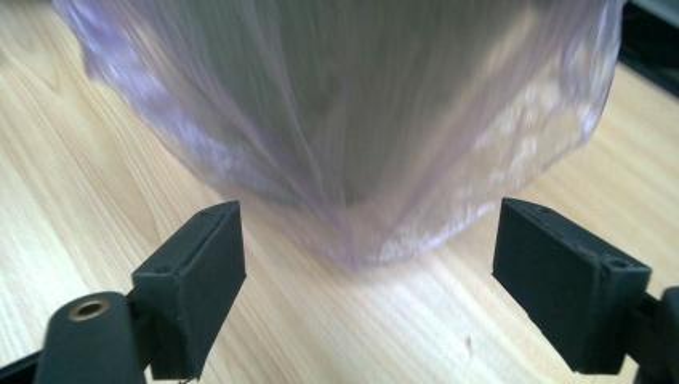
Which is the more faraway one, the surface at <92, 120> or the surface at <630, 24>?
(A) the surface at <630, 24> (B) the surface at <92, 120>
(A) the surface at <630, 24>
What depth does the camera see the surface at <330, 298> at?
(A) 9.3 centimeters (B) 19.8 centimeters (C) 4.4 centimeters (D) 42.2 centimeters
(B) 19.8 centimeters
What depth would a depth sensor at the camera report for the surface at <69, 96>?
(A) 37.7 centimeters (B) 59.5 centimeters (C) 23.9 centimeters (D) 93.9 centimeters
(C) 23.9 centimeters
